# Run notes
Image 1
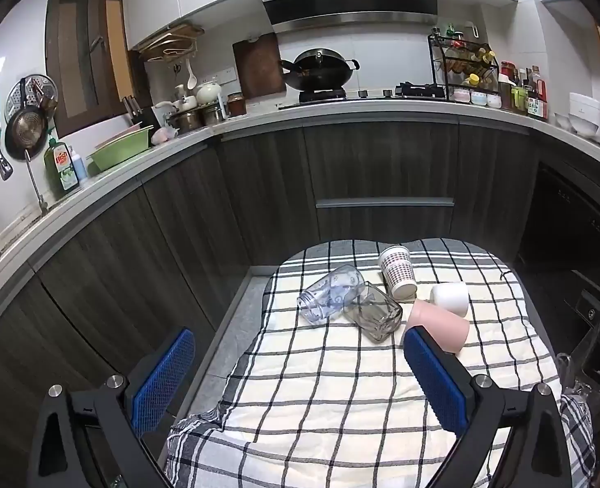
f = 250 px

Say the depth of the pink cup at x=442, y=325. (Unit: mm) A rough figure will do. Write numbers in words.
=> Three hundred thirty-five millimetres
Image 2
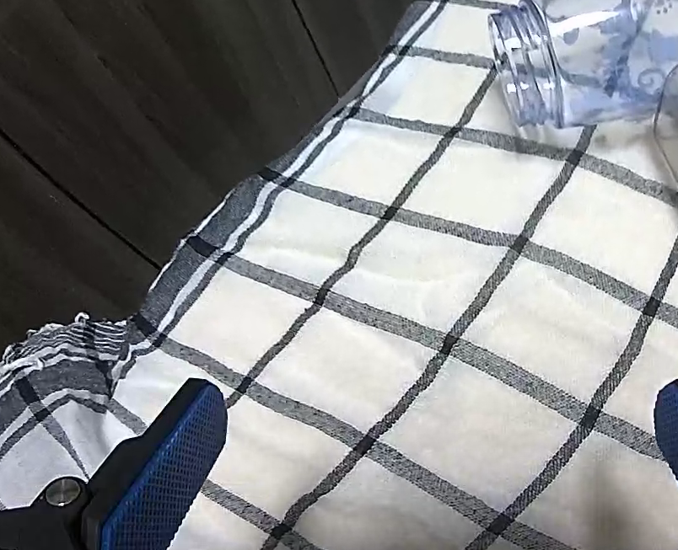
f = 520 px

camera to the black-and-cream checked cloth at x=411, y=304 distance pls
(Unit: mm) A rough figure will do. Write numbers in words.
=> Two hundred fourteen millimetres
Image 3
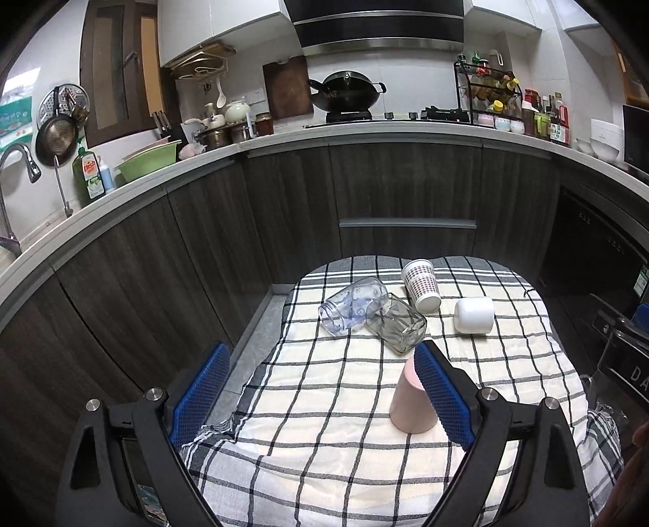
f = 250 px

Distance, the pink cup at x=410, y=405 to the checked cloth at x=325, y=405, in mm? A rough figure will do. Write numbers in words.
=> One hundred thirty-nine millimetres
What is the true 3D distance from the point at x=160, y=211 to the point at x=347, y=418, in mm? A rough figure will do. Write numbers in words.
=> Six hundred seventy-two millimetres
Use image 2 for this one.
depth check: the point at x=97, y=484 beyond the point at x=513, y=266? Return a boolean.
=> False
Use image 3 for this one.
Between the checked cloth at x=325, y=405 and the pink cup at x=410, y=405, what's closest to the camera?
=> The pink cup
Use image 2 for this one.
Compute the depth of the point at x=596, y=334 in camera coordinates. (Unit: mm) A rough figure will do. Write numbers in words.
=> One hundred eighty-one millimetres
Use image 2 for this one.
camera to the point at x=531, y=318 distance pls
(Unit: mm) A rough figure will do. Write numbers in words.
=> One hundred ninety-three millimetres
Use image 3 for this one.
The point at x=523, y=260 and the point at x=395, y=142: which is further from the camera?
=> The point at x=523, y=260
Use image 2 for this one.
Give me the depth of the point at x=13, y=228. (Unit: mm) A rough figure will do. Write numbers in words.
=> Five hundred thirty-two millimetres
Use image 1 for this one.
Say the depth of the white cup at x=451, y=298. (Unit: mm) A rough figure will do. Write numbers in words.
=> Three hundred seventy-seven millimetres
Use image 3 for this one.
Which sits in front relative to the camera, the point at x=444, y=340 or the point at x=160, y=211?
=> The point at x=444, y=340
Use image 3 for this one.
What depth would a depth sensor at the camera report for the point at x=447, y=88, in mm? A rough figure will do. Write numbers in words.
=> Nine hundred eighty-two millimetres
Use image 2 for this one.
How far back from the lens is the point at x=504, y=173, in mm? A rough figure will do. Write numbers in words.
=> Two hundred twenty-five millimetres
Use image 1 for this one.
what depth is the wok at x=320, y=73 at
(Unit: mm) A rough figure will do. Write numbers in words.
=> Eight hundred ninety millimetres
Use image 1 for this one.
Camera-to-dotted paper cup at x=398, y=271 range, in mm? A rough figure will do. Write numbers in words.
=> Four hundred sixty-six millimetres
